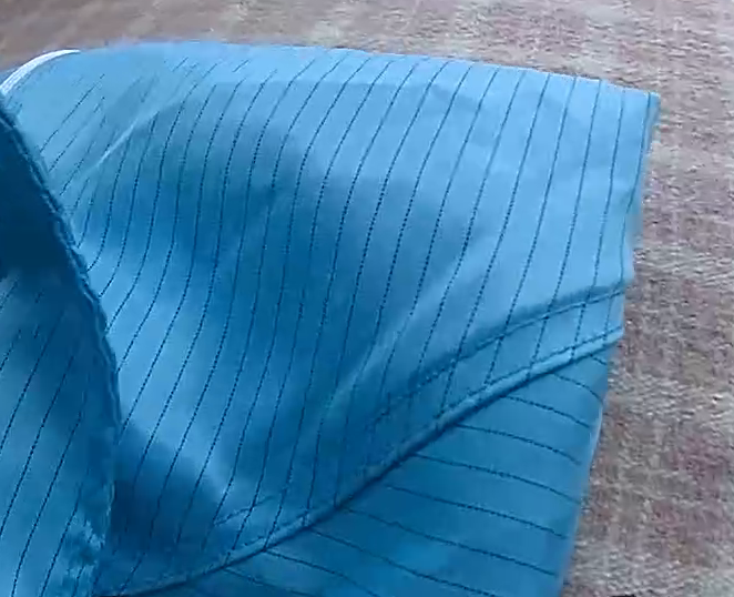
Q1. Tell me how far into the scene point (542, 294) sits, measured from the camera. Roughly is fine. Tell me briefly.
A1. Depth: 4 in.

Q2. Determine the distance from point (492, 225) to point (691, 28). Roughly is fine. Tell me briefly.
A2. Best guess: 7 in.

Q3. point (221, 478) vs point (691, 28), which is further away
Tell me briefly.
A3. It would be point (691, 28).

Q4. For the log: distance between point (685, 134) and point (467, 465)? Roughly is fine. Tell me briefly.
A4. approx 6 in

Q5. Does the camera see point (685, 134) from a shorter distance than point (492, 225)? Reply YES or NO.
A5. NO.

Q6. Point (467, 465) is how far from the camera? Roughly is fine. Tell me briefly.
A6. Point (467, 465) sits about 4 in away.

